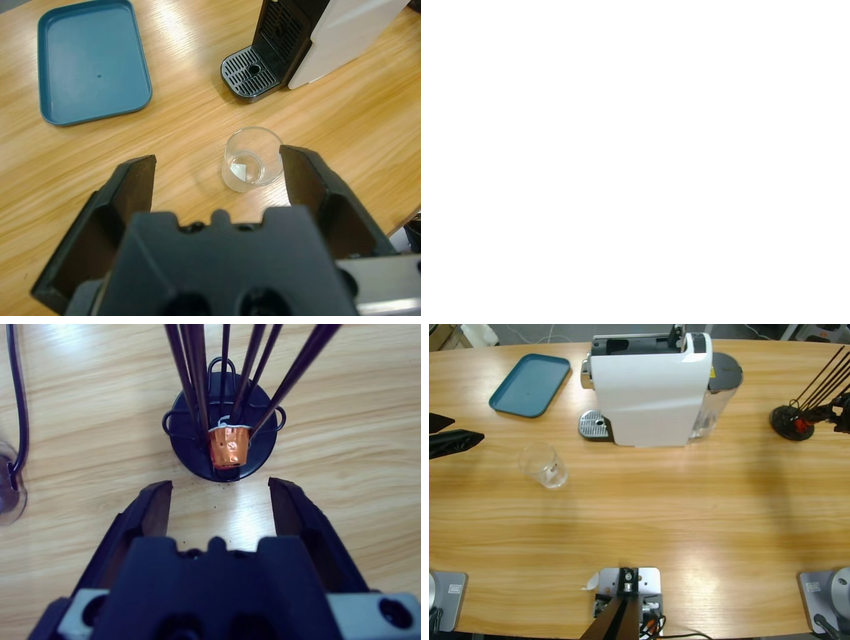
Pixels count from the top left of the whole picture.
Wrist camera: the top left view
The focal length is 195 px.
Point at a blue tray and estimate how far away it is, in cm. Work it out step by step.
Location: (92, 60)
Edge pixels: (38, 71), (142, 49)
Apparent size = sqrt((142 - 38)^2 + (71 - 49)^2) = 106 px
Physical size: about 17.3 cm
Depth = focal length * physical size / apparent size = 195 * 17.3 / 106 = 31.8 cm
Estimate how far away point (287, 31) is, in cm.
25.0
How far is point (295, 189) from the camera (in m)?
0.106
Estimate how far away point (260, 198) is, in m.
0.291
